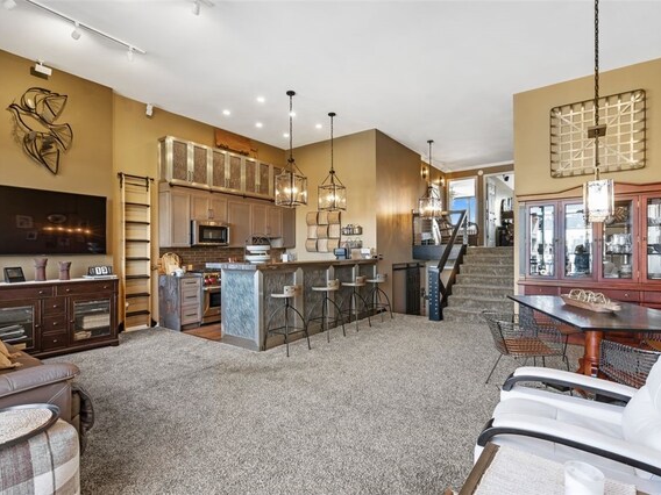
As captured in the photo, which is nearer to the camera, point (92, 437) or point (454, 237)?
point (92, 437)

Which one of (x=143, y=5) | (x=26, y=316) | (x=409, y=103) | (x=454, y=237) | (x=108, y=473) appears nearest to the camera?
(x=108, y=473)

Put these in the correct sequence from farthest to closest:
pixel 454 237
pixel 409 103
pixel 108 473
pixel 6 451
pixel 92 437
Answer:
pixel 454 237 > pixel 409 103 > pixel 92 437 > pixel 108 473 > pixel 6 451

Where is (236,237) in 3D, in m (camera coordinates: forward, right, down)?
(7.07, -1.87, -0.20)

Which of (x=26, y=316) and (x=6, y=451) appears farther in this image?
(x=26, y=316)

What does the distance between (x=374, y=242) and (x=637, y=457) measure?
6.04 m

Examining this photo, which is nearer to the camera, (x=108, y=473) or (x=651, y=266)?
(x=108, y=473)

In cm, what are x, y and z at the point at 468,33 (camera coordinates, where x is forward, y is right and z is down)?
(392, 154, -240)

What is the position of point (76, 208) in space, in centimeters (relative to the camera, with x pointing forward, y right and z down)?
(498, -358, -55)

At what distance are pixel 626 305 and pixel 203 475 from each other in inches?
152

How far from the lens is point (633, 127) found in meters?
4.54

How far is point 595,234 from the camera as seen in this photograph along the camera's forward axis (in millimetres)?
4562

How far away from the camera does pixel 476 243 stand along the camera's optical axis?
407 inches

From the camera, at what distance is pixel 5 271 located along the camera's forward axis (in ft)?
14.1

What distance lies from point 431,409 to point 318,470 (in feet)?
3.81

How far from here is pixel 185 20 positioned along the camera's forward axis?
12.2 feet

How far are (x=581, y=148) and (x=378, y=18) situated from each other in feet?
11.1

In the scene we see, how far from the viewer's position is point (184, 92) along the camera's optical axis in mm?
5450

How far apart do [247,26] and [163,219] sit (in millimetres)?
3493

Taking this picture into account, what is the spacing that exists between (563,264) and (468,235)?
5.02m

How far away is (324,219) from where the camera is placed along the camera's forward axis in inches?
306

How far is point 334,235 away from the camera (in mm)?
7578

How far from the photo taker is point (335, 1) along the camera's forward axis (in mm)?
3440
